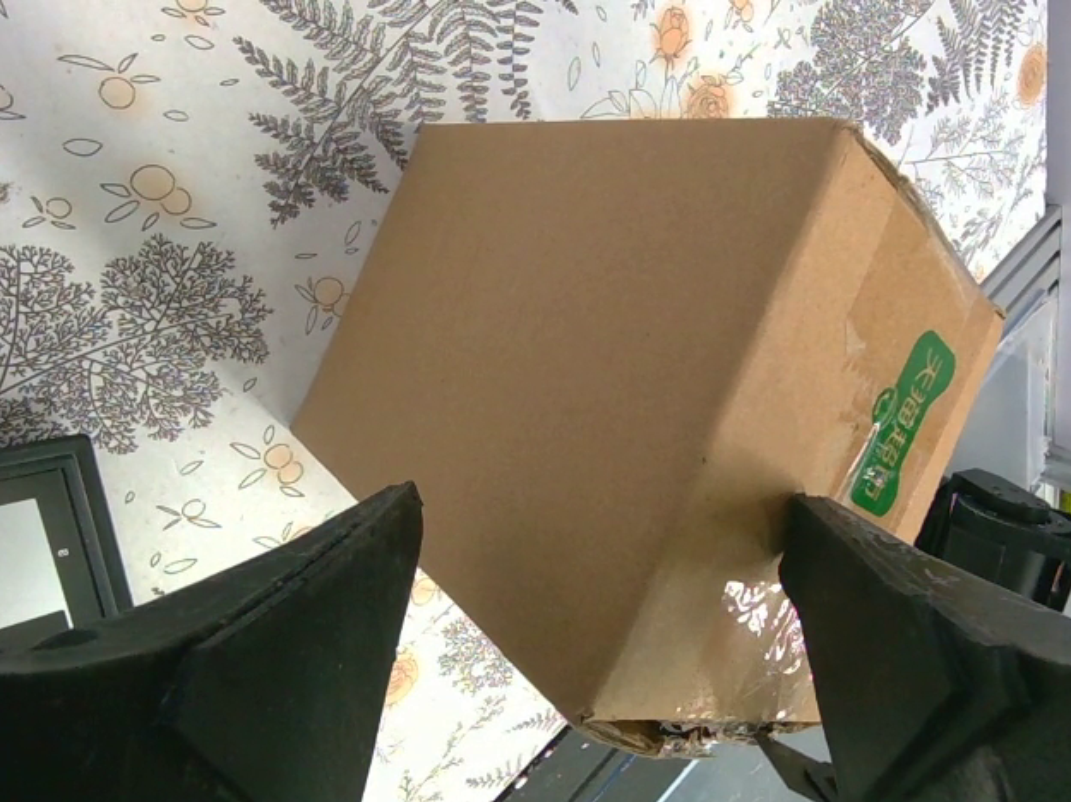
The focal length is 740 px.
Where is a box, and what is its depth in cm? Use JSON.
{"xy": [667, 333], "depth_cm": 13.5}
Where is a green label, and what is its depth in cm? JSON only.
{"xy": [900, 410], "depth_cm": 16.2}
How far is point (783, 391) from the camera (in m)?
0.132
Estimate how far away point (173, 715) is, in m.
0.065
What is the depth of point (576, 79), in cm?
29.1
